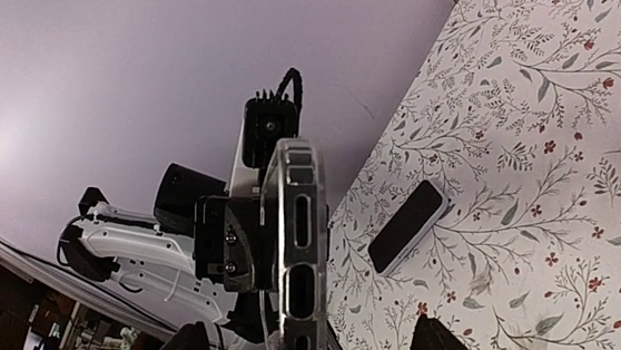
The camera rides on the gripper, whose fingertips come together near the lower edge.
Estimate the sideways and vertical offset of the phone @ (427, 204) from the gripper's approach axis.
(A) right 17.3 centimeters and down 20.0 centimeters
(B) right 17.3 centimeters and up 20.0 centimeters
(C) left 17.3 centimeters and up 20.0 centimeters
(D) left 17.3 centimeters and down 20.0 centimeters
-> A
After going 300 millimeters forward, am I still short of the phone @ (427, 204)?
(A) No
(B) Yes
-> B
